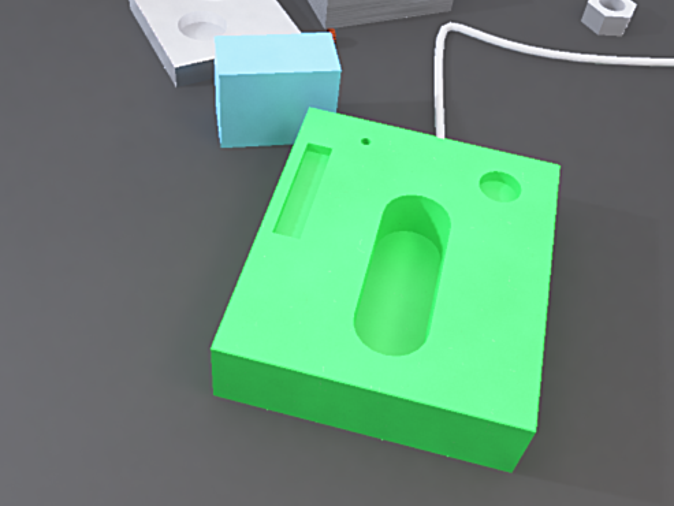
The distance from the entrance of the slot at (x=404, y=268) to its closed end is 2.9 centimetres.
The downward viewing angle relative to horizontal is 51°.
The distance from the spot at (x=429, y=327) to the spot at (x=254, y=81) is 17.6 centimetres.
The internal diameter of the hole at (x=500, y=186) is 2.3 centimetres.
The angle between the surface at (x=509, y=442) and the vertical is 0°.
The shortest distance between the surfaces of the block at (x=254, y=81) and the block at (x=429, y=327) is 1.3 centimetres.
